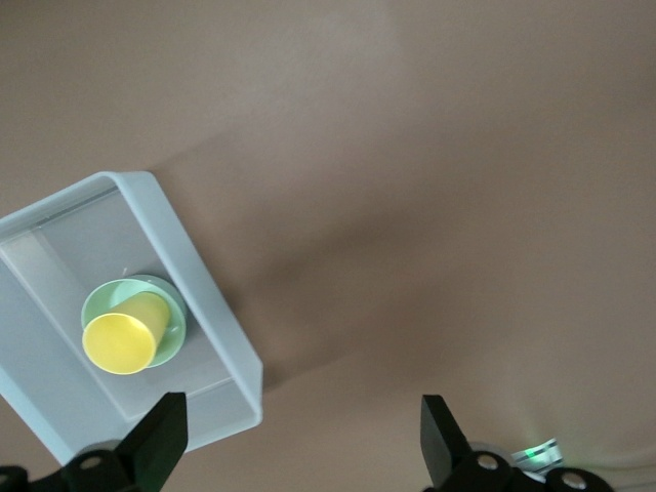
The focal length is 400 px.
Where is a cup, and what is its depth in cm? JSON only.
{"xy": [126, 334], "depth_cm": 43.7}
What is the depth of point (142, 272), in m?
0.511
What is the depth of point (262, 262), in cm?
51.4
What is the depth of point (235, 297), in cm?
52.7
